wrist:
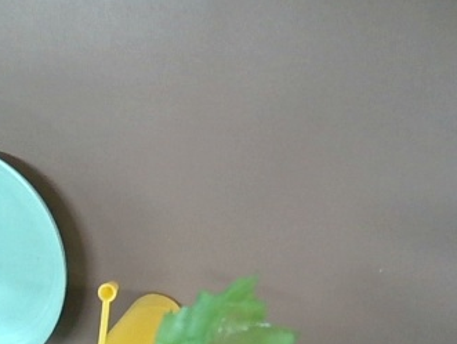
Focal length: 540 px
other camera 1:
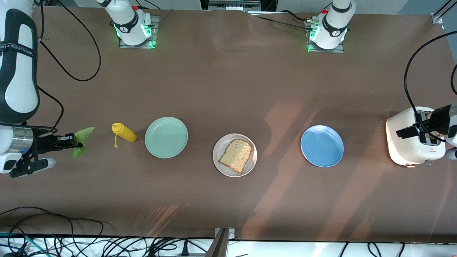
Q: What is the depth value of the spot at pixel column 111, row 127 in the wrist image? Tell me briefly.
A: Estimated at 41.0 cm.
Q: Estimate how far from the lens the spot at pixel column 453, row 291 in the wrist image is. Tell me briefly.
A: Its depth is about 37.5 cm.
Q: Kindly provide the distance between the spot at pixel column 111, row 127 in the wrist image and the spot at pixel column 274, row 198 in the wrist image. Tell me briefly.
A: Close to 13.5 cm.
